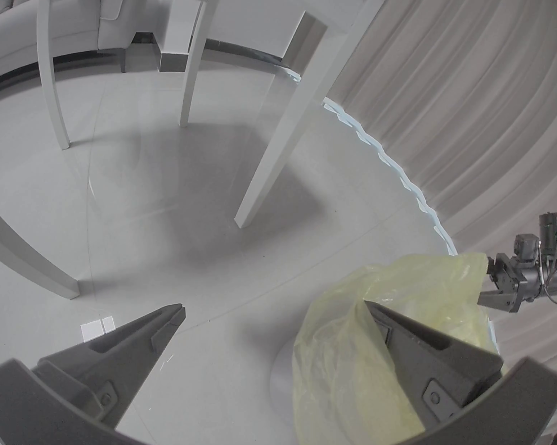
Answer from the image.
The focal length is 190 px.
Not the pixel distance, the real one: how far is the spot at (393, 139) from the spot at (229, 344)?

140.5 centimeters

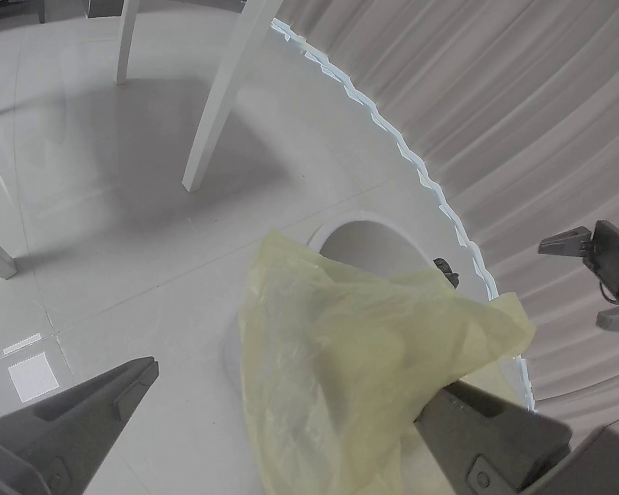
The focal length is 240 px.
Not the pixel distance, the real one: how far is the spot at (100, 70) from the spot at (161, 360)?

69.6 centimeters

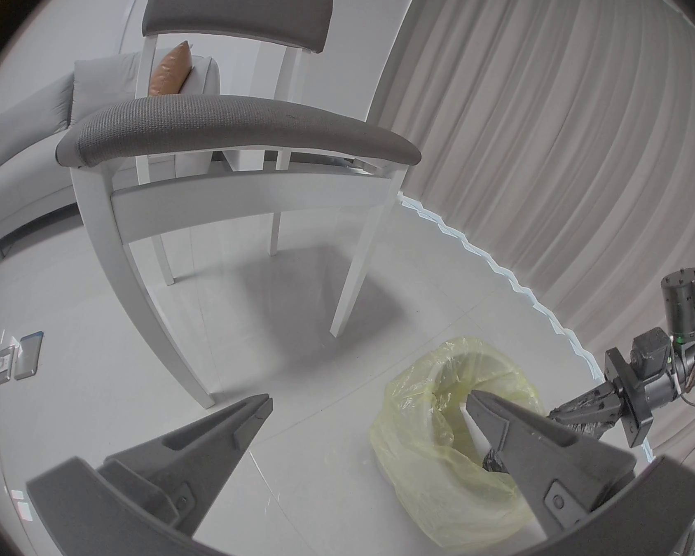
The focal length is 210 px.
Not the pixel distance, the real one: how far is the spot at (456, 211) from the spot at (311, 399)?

143.3 centimeters

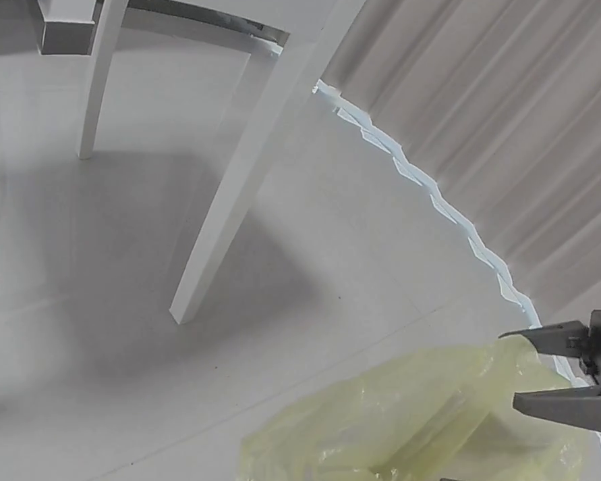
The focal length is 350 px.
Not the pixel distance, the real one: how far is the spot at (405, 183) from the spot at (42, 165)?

119.0 centimeters

